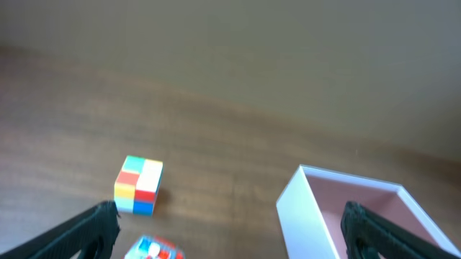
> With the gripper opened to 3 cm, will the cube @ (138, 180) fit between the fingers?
Nope.
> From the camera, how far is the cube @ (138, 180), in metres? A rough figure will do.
Around 0.29 m.
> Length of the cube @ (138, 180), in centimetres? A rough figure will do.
Around 7 cm.
